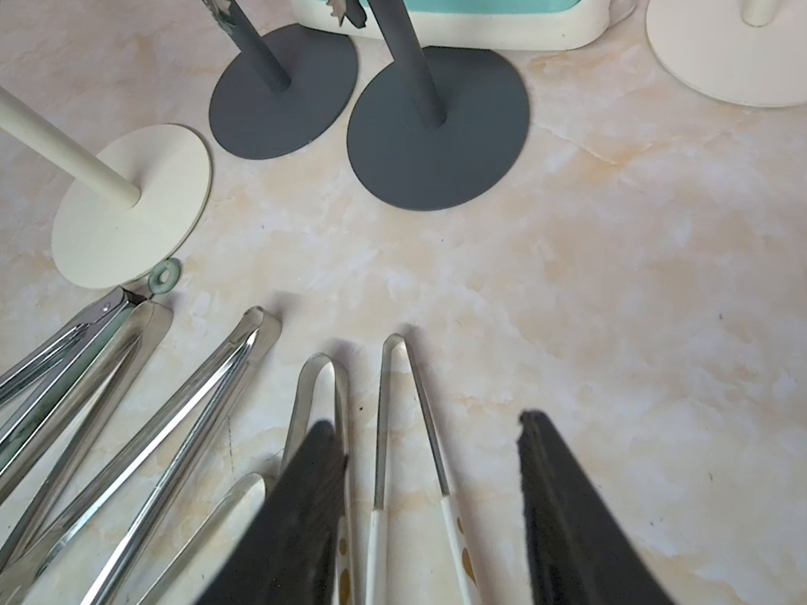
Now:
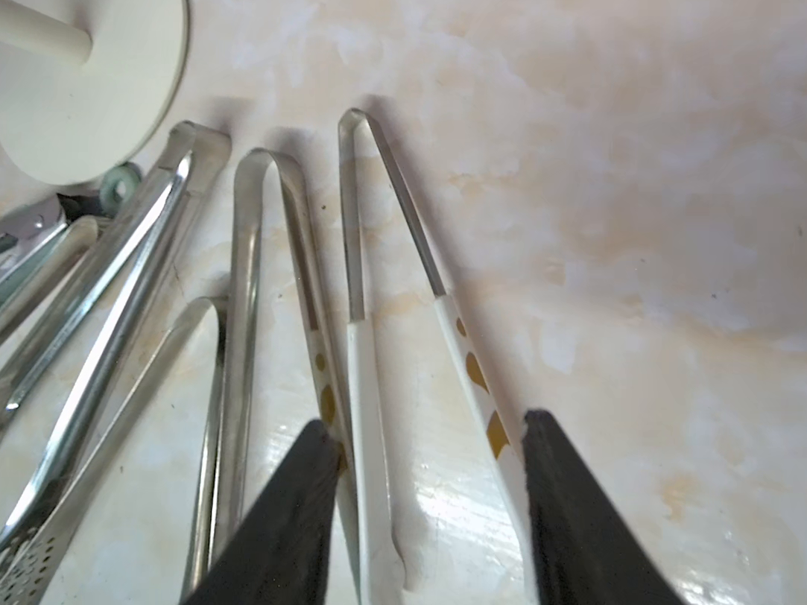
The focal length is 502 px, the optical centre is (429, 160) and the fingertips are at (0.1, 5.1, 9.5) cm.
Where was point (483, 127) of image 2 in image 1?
[488, 361]
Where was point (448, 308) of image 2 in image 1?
[451, 506]
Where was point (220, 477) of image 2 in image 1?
out of view
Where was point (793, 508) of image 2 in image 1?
out of view
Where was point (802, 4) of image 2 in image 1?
[705, 307]
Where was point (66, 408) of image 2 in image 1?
[104, 571]
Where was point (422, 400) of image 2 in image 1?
[421, 595]
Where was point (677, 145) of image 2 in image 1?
[625, 396]
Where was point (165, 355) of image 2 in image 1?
[209, 525]
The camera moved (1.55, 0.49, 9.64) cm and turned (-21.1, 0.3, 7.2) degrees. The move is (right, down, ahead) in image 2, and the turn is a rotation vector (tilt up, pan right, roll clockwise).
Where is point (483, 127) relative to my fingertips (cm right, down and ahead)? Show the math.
Same point in image 1: (488, 361)
Lens distortion: small, but non-square pixels can throw off triangulation
Depth ≈ 20.6 cm
Right of the camera = (x - centre x) * depth / focal length = (483 - 429) * 20.6 / 502 = 2.2 cm
Down from the camera = (y - centre y) * depth / focal length = (127 - 160) * 20.6 / 502 = -1.4 cm
Offset = (right, down, depth) - fingertips = (2.2, -1.4, 20.6) - (0.1, 5.1, 9.5) = (2.1, -6.5, 11.1) cm
Between the fingers? no
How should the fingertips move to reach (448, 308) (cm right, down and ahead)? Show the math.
Same point in image 1: (451, 506)
Lens distortion: small, but non-square pixels can throw off triangulation
Depth ≈ 18.6 cm
Right of the camera ≈ 0.7 cm
Down from the camera ≈ 5.1 cm
Offset = (right, down, depth) - fingertips = (0.7, 5.1, 18.6) - (0.1, 5.1, 9.5) = (0.6, 0.0, 9.1) cm
Between the fingers? no
